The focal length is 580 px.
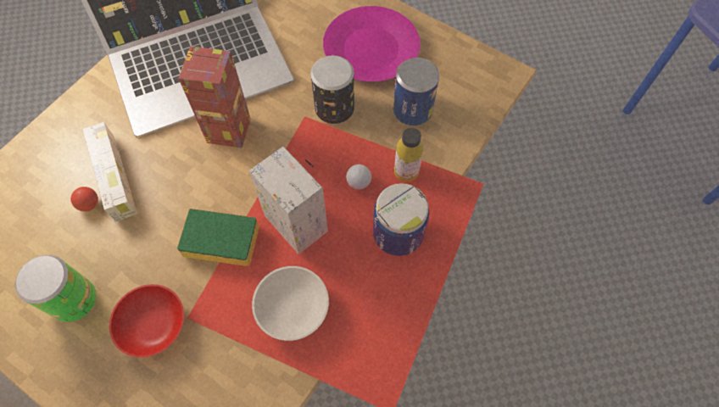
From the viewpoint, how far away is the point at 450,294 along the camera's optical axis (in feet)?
5.454

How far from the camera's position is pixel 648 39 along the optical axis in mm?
2076

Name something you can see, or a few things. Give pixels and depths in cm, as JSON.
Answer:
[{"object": "laptop", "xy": [163, 46], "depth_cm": 114.0}, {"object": "ball", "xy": [84, 198], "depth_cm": 96.4}, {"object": "bottle", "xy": [409, 155], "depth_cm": 94.4}, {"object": "can", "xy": [415, 91], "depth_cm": 97.7}]

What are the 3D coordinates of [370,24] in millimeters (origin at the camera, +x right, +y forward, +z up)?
(23, 1173, 362)

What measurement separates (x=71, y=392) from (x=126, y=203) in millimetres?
299

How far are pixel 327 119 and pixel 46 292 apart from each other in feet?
1.746

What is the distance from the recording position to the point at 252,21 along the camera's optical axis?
116.8cm

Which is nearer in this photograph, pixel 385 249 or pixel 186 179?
pixel 385 249

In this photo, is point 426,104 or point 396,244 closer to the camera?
point 396,244

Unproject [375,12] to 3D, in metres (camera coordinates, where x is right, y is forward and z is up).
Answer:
(0.032, 1.174, 0.387)

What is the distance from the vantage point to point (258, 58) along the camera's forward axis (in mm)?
1127

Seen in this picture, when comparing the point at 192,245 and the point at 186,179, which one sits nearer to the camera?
the point at 192,245

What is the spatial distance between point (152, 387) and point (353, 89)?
582 millimetres

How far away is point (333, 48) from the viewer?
44.75 inches

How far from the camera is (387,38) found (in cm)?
116.0

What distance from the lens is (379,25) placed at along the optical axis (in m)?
1.172

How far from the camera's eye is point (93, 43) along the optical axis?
6.784 feet

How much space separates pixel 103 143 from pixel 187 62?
232 mm
